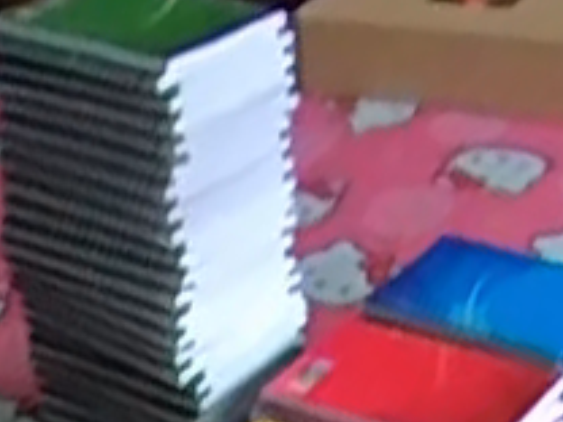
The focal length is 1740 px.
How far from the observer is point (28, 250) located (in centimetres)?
92.8

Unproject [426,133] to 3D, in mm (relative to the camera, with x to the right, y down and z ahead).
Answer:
(120, -64, 1439)

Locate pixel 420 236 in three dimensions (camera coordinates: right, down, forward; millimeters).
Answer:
(101, 19, 1262)

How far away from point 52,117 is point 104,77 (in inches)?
2.06

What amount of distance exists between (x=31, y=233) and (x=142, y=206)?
0.09 metres

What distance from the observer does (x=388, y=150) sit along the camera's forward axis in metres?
1.48

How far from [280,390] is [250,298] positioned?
52mm

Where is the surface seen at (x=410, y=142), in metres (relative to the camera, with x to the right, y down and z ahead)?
(0.108, -0.058, 1.460)

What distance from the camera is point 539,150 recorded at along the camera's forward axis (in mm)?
1361

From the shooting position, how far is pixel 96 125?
2.799 ft

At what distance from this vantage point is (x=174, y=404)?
0.91 metres

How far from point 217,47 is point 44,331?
8.49 inches

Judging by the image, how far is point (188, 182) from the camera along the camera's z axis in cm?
83.8

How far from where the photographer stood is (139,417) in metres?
0.93

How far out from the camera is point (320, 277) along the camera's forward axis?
121.9 cm

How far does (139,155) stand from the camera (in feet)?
2.76

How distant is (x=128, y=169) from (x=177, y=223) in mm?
36
